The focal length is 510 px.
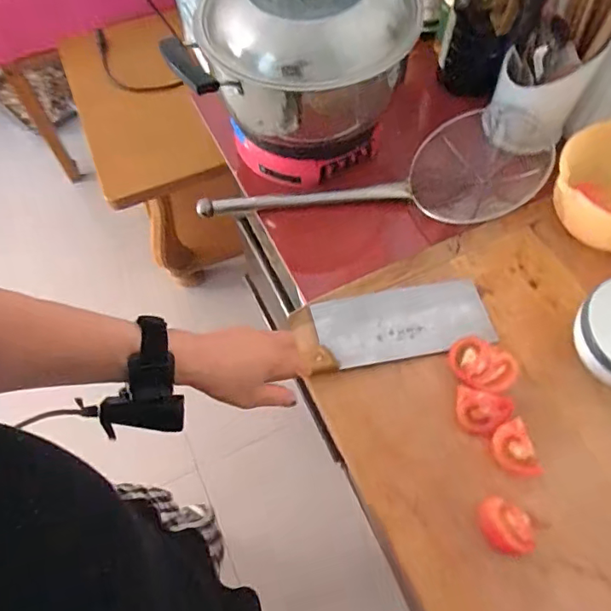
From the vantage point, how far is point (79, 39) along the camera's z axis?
1.241 m

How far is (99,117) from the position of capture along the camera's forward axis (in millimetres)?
1234

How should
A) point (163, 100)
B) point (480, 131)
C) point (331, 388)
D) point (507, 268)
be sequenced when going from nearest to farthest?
point (331, 388), point (507, 268), point (480, 131), point (163, 100)

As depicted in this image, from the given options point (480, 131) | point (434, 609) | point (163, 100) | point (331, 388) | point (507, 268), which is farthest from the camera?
point (163, 100)

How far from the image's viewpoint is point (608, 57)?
0.731 m

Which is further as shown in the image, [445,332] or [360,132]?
[360,132]

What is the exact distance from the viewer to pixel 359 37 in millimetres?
659

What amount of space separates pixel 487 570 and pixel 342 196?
52.0 centimetres

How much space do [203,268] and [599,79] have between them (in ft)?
3.539

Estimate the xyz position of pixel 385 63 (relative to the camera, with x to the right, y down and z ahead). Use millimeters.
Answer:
(101, -306, 651)

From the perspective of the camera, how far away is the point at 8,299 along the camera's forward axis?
0.366 metres

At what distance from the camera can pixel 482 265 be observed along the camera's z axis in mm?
697

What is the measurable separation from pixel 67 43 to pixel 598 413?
1.366 meters

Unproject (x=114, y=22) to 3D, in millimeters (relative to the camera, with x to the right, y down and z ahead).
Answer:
(-470, -696, 1253)

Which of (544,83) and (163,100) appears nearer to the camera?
(544,83)

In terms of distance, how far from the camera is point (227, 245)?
1.461 m

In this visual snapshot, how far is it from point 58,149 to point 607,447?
1.916 metres

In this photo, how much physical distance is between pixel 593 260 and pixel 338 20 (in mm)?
456

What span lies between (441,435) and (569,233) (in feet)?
1.083

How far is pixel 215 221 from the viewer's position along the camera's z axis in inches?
54.90

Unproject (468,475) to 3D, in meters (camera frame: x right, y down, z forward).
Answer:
(0.176, 0.184, 0.558)

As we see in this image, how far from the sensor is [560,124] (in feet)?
2.567

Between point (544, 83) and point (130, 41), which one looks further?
point (130, 41)
